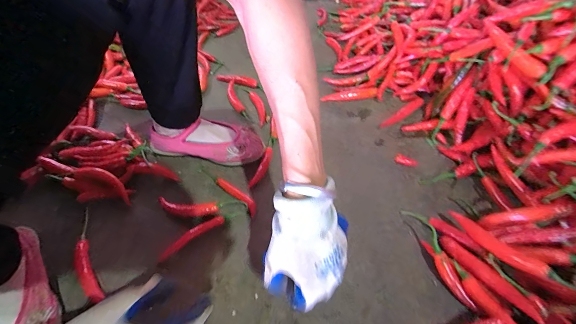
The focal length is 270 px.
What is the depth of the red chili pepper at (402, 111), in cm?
62.2
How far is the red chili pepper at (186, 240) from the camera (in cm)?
44.3
